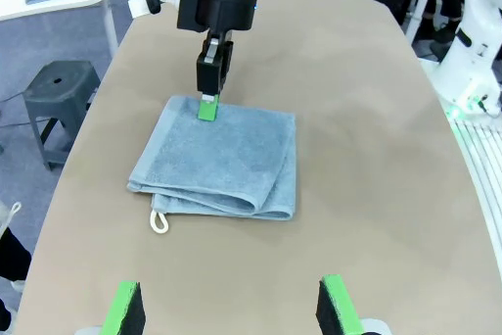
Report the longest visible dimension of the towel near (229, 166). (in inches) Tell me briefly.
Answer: Roughly 8 inches.
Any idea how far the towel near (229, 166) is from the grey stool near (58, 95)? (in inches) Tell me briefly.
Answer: Approximately 42 inches.
